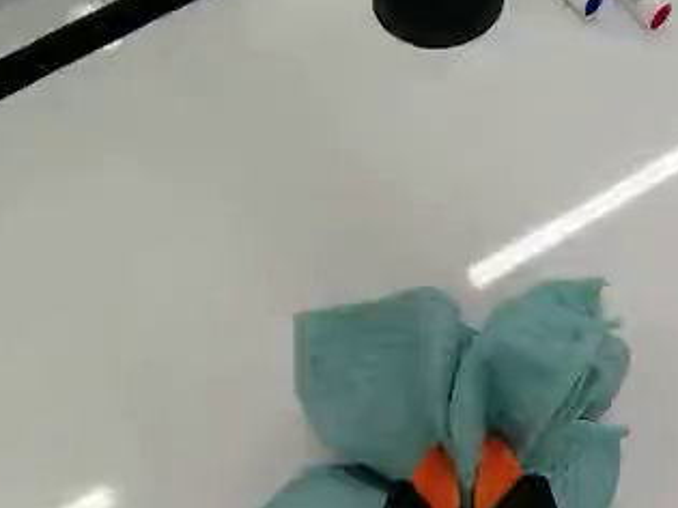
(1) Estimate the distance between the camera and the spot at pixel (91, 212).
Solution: About 14.5 in
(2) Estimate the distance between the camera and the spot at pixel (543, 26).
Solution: About 14.5 in
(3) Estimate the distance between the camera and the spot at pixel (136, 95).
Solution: About 16.0 in
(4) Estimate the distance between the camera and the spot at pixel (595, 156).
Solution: About 12.3 in
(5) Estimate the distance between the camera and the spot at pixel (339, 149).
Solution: About 14.0 in
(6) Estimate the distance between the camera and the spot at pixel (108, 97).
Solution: About 16.2 in
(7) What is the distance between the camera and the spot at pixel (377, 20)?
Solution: About 15.7 in
